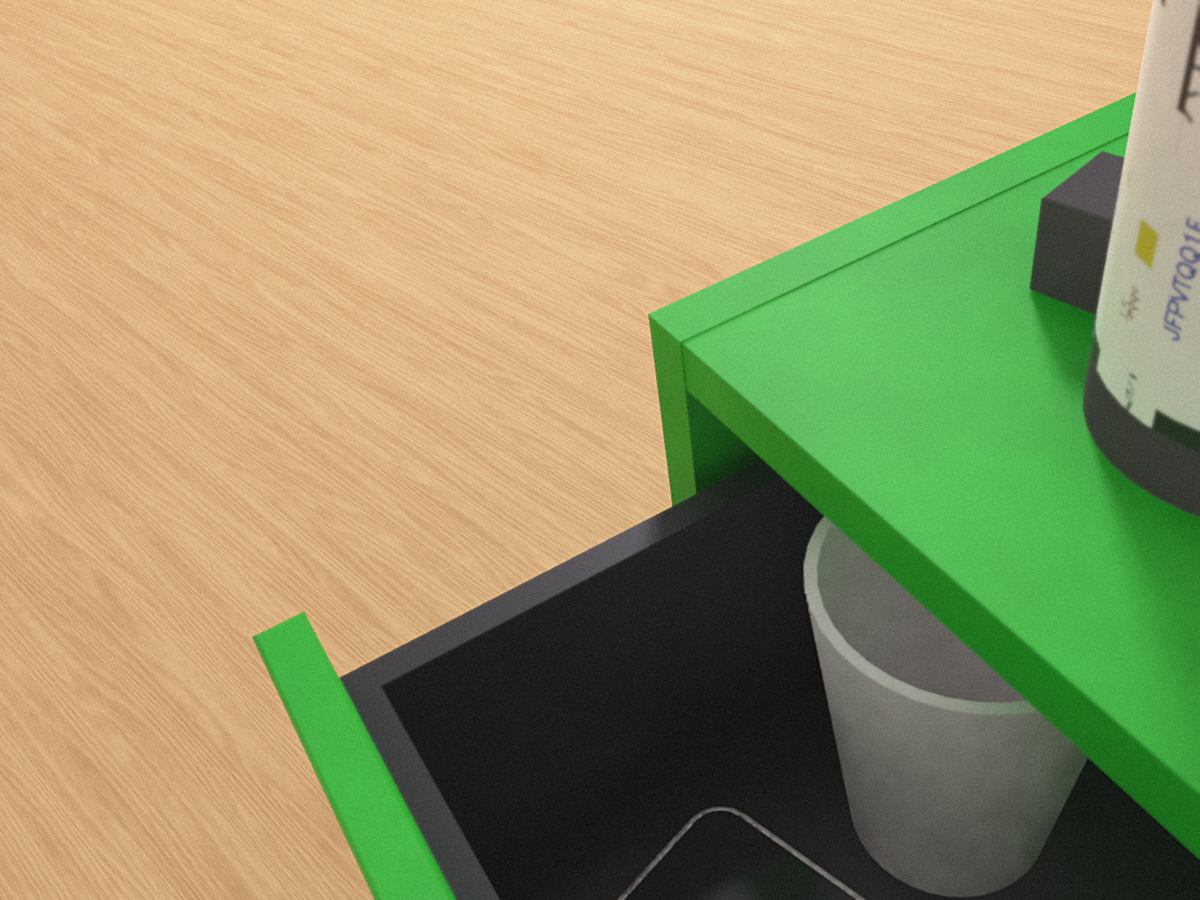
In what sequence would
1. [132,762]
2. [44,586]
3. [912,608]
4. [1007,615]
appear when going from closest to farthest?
[1007,615], [912,608], [132,762], [44,586]

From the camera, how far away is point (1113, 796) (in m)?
0.333

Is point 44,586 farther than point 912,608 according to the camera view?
Yes

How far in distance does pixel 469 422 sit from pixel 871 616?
448 millimetres

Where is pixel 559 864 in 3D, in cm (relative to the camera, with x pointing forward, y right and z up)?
(33.9, -1.1, -11.7)

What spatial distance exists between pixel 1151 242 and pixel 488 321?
63.1 centimetres

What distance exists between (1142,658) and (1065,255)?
103mm

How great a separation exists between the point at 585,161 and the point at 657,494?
1.266 ft

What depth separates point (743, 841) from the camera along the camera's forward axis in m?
0.328

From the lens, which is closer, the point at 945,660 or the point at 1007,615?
the point at 1007,615

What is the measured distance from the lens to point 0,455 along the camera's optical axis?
0.772 metres

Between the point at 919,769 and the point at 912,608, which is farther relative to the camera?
the point at 912,608

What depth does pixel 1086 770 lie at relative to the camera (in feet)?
1.114

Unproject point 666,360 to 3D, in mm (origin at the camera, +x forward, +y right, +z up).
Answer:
(296, 16, 22)

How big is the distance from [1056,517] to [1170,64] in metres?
0.084

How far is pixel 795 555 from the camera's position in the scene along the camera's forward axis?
0.325 metres

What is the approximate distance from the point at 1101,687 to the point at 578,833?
0.605ft

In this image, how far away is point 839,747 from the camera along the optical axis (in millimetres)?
306

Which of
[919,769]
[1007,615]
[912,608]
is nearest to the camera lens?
[1007,615]

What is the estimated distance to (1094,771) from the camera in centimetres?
33.9

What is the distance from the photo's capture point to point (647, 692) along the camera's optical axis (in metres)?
0.325

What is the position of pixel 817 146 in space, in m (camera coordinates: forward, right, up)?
(0.927, 0.167, 0.233)

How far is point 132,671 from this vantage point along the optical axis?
2.041 feet
